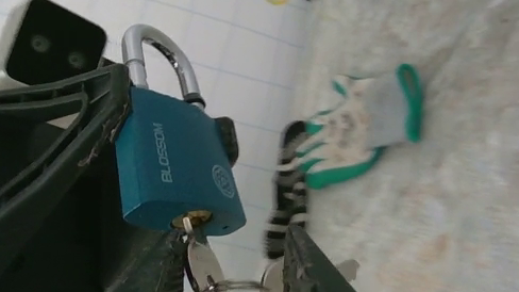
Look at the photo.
Input: What is the full left/right, up/down, forward/back move of the jaws toward the shackle?
Output: 3.1 cm left, 3.3 cm up, 6.1 cm forward
Input: How do I reposition the tool tip sideways and up or down so it's aimed at the blue padlock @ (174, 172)?
Output: 1.5 cm left, 0.9 cm up
